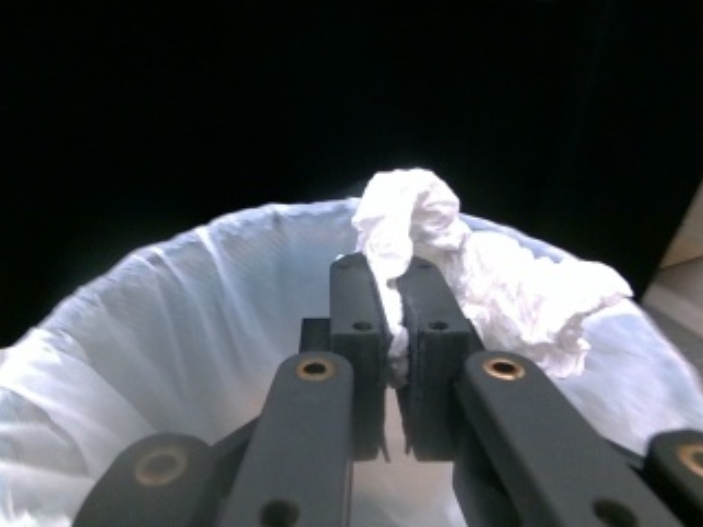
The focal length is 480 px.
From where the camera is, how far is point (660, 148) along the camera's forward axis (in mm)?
1058

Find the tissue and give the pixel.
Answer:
[486, 273]

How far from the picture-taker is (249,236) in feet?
0.865

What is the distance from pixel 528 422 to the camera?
61mm

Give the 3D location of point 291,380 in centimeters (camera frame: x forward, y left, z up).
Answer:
(6.8, 0.9, -1.7)

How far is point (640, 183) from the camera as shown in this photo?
3.679 ft

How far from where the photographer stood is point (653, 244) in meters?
1.169

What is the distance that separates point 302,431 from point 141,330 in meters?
0.194

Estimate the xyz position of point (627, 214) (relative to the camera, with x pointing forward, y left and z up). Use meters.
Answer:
(1.174, -0.669, 0.120)

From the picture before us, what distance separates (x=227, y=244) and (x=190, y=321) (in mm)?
45

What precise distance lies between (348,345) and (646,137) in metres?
1.217

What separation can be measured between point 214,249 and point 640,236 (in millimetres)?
1208

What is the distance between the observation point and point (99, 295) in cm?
21.0

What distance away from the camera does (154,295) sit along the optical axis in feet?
0.763

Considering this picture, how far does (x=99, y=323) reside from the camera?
208 millimetres
